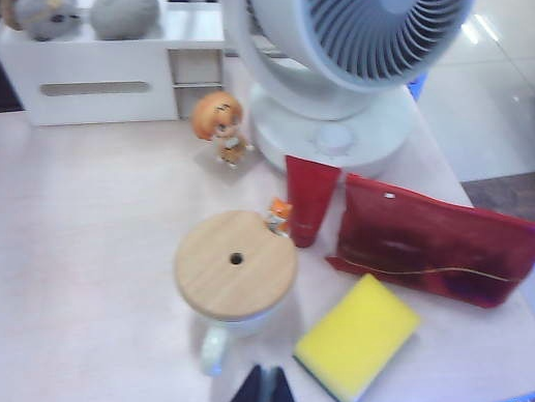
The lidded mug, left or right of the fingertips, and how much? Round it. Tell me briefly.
6 centimeters to the left or so.
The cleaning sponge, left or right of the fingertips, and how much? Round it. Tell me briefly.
5 centimeters to the right or so.
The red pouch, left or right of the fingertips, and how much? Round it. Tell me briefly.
13 centimeters to the right or so.
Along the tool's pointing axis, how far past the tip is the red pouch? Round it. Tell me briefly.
The red pouch: 31 centimeters.
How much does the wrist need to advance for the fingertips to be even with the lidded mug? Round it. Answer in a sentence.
That'd be 25 centimeters.
